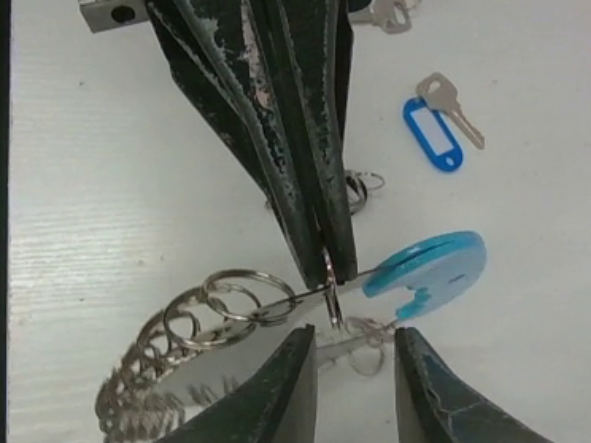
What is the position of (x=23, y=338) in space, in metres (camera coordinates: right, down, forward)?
(-0.122, 0.053, 0.288)

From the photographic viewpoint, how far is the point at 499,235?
1.118ft

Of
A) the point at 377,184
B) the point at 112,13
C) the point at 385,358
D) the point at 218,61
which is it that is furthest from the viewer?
the point at 377,184

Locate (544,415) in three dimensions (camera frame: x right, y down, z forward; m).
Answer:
(0.131, 0.103, 0.309)

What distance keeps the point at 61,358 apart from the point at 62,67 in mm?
148

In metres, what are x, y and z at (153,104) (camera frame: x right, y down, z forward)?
(-0.072, -0.060, 0.335)

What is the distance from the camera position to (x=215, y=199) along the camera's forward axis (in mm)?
323

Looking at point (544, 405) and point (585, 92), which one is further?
point (585, 92)

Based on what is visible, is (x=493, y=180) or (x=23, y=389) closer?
(x=23, y=389)

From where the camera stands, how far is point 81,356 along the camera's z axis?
0.948 feet

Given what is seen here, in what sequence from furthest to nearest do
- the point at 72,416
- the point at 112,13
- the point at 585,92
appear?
the point at 585,92, the point at 72,416, the point at 112,13

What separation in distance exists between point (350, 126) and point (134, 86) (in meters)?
0.115

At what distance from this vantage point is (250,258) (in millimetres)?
315

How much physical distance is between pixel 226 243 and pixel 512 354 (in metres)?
0.161

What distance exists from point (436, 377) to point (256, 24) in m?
0.074

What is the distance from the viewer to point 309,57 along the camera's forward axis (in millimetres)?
124

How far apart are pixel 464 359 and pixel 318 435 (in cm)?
8.6

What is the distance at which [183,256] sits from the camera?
31.1 centimetres

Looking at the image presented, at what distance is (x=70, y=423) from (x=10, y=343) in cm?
4.5

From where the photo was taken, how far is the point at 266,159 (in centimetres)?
13.0

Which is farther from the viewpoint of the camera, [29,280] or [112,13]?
[29,280]

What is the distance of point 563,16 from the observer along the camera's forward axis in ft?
1.312

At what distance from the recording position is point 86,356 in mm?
289
